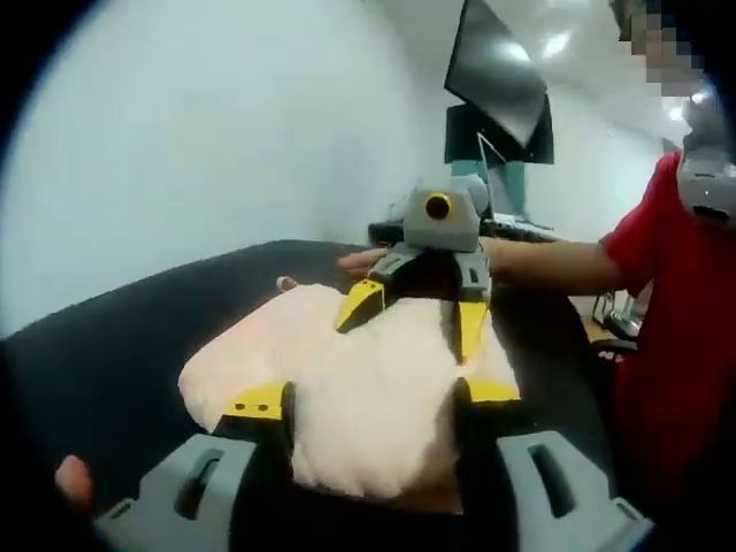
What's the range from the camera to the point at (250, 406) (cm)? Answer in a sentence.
The point at (250, 406) appears at a camera distance of 8.2 cm.
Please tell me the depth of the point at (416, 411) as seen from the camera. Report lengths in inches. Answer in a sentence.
The estimated depth of the point at (416, 411) from the camera is 4.0 in.
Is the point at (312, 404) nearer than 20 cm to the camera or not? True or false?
True.
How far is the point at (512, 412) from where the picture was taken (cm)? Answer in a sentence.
The point at (512, 412) lies at roughly 7.3 cm from the camera.
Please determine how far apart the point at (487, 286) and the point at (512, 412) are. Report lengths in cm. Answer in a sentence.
As the crow flies, the point at (487, 286) to the point at (512, 412) is 11.1 cm.
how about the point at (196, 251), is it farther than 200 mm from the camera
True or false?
True.
